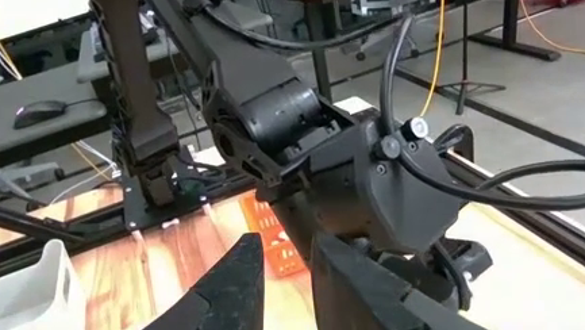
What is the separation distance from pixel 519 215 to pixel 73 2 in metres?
2.98

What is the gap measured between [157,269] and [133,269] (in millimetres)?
37

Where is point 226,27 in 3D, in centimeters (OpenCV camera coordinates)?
(-4.8, -9.9, 31.7)

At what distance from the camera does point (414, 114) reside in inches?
101.61

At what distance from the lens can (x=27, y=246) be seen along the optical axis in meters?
0.61

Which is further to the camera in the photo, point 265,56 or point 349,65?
point 349,65

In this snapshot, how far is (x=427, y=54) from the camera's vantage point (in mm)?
3311

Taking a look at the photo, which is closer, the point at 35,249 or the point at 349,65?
the point at 35,249

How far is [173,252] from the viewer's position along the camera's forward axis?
56.6cm

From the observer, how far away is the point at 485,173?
56.8 cm

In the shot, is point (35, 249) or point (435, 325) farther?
point (35, 249)

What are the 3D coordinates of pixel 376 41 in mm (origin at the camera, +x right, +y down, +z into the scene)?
(663, -989, 3611)

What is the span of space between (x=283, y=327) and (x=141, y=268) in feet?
0.73

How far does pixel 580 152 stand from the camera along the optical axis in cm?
201.4

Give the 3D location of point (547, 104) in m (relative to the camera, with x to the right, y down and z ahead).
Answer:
(1.321, -0.311, 2.407)

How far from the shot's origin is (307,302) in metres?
0.46

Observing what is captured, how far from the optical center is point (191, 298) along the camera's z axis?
6.9 cm

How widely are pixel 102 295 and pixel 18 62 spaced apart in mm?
2830

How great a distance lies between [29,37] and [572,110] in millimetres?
3180

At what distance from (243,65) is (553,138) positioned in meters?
2.20

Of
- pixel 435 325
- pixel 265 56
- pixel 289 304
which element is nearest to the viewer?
pixel 435 325

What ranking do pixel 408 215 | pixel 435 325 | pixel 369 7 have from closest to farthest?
pixel 435 325, pixel 408 215, pixel 369 7

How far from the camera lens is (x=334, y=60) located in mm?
3635
